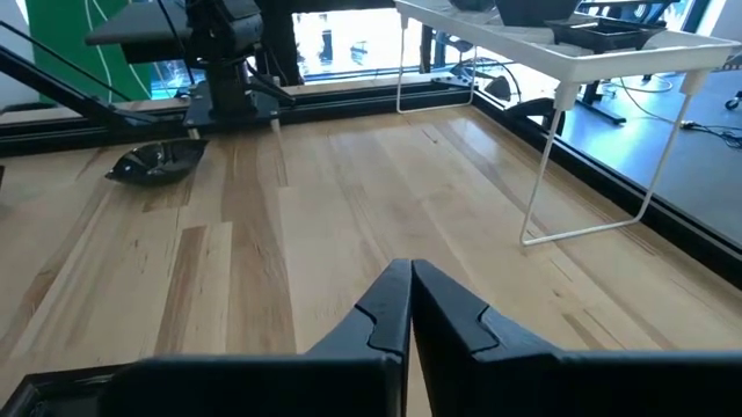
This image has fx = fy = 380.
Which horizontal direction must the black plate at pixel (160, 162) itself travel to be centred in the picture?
right
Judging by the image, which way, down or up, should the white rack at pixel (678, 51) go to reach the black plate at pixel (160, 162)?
down
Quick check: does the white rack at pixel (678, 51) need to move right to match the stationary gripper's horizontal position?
no
